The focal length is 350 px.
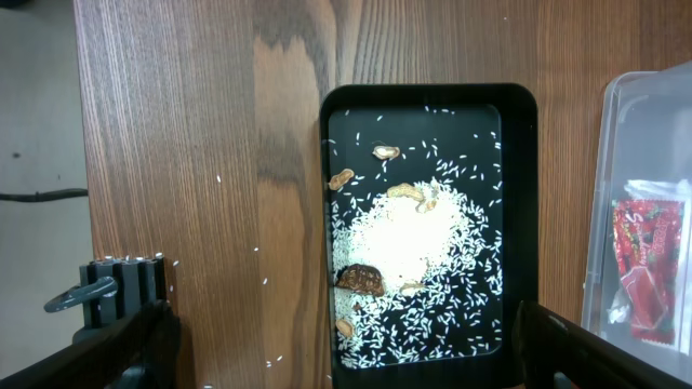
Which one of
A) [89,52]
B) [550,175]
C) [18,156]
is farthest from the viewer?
[18,156]

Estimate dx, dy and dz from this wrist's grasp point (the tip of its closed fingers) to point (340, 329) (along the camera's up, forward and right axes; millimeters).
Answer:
(-92, 235, -5)

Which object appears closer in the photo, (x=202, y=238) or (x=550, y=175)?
(x=202, y=238)

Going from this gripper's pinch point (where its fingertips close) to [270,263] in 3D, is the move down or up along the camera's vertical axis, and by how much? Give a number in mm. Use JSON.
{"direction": "down", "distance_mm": 29}

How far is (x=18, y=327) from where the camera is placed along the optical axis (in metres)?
1.05

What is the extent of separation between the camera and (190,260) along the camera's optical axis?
12.41 inches

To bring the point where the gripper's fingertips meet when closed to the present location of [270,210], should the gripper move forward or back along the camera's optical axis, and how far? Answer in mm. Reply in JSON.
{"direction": "forward", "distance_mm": 225}

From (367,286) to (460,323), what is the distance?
104 millimetres

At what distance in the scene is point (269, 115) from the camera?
315mm

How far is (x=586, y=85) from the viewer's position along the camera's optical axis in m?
0.35

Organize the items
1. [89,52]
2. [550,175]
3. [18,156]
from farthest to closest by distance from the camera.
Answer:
[18,156] > [550,175] > [89,52]

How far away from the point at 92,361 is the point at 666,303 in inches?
17.51

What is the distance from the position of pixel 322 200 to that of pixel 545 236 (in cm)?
22.9

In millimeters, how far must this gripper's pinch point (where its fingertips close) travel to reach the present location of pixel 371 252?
235

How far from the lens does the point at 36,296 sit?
1.05 meters

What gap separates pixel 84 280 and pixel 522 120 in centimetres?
40.0

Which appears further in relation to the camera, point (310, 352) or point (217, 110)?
point (310, 352)

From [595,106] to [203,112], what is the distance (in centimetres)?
37.9

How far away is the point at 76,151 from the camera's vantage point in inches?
40.89

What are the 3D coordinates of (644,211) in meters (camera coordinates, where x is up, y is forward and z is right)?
(-0.015, 0.337, 0.290)

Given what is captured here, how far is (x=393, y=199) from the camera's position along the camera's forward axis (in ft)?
1.08

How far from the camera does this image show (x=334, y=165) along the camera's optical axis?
32.1cm

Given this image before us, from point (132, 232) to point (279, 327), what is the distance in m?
0.16

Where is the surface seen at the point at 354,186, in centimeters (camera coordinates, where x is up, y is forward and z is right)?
(0.8, 32.4, 0.7)

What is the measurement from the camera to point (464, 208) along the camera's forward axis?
337mm

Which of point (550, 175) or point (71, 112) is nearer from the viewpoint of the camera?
point (550, 175)

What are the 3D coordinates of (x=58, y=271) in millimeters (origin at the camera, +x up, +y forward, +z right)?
(-231, 1050, -870)
